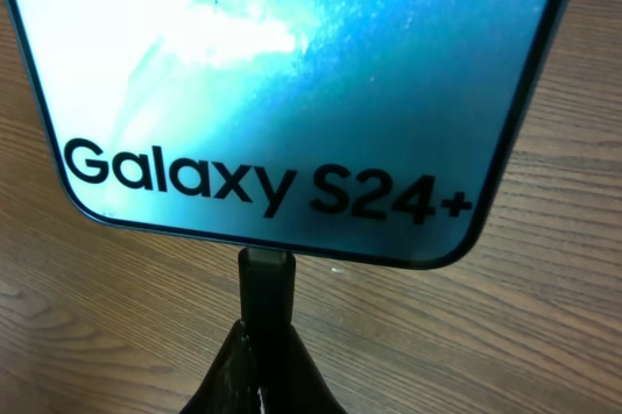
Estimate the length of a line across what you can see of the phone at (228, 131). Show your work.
Actual size: about 7.7 cm
Edges: (47, 131), (516, 131)
Apparent size = 516 - 47 = 469 px
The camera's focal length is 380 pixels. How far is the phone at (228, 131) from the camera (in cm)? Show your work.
Depth = focal length * actual size / apparent size = 380 * 7.7 / 469 = 6.2 cm
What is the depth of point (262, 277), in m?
0.082
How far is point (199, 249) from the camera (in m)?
0.332
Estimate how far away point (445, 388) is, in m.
0.274
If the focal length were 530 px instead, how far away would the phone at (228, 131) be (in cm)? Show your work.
Depth = focal length * actual size / apparent size = 530 * 7.7 / 469 = 8.7 cm
